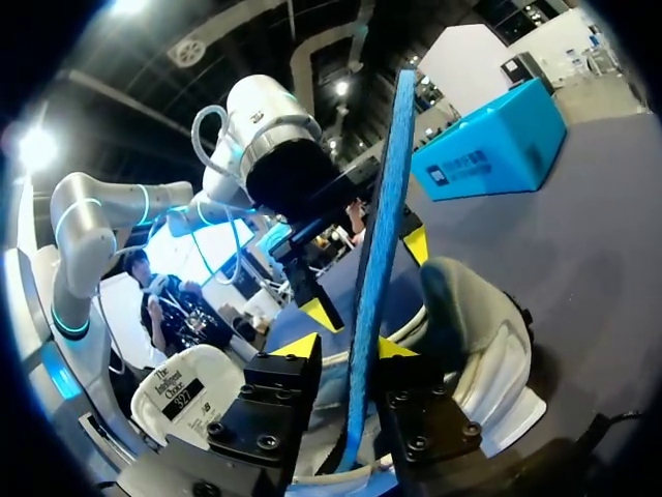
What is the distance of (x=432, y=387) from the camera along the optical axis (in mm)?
69

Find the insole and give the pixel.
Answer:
[378,238]

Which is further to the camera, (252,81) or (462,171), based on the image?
(462,171)

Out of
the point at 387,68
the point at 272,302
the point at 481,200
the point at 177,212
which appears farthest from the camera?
the point at 387,68

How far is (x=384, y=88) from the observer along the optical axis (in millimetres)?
5794

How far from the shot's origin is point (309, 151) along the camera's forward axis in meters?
0.146

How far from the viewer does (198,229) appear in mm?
490

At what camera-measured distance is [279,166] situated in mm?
144

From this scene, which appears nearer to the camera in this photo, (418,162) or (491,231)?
(491,231)

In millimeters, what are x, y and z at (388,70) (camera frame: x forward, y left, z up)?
(5261, -1441, 6147)

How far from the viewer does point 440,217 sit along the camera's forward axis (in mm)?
454

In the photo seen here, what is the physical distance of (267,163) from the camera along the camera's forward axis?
136mm

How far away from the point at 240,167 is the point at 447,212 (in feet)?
1.420

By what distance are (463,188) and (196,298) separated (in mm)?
1574

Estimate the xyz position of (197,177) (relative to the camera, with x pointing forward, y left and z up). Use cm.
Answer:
(502.1, 435.2, 226.0)

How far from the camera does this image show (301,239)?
20.9cm

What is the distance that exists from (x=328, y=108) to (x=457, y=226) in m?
7.682

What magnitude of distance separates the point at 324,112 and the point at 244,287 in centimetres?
607.2
